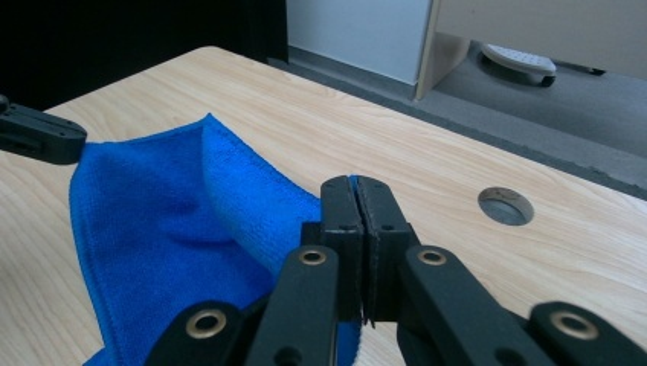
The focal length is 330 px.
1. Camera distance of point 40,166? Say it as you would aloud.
Thirty-seven centimetres.
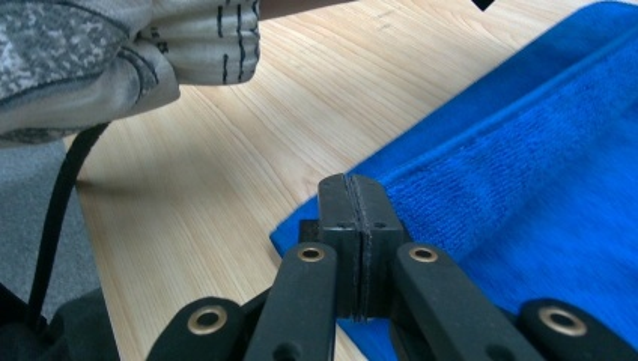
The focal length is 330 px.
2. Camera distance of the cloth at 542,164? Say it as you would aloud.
Eighteen centimetres.
